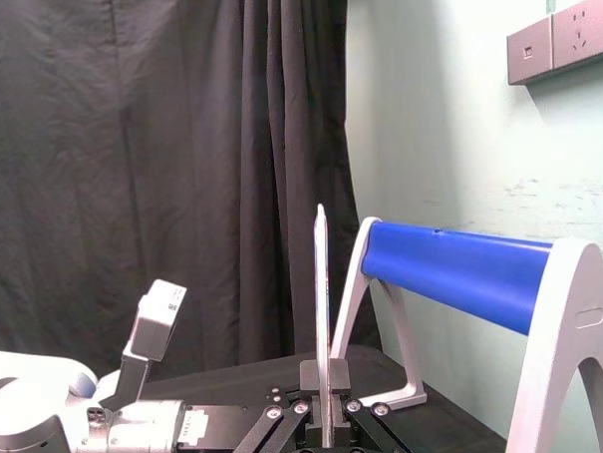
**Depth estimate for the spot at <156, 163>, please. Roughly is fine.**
That's 117 cm.

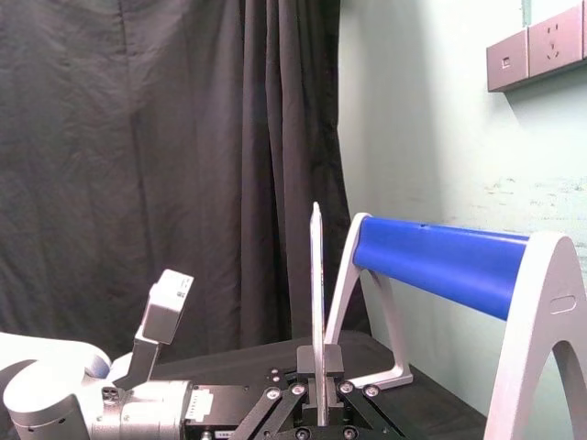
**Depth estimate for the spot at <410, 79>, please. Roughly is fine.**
That's 96 cm.

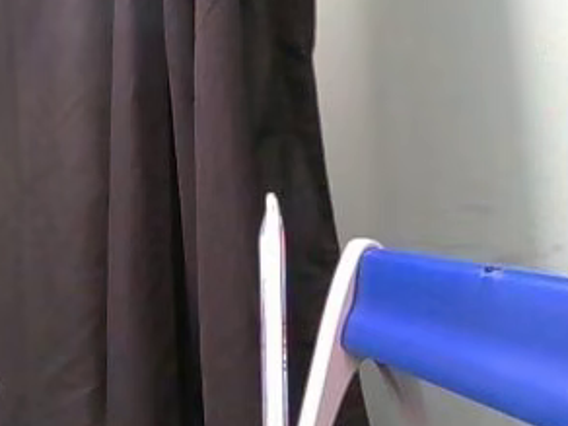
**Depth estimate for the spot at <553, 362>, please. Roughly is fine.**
That's 35 cm.

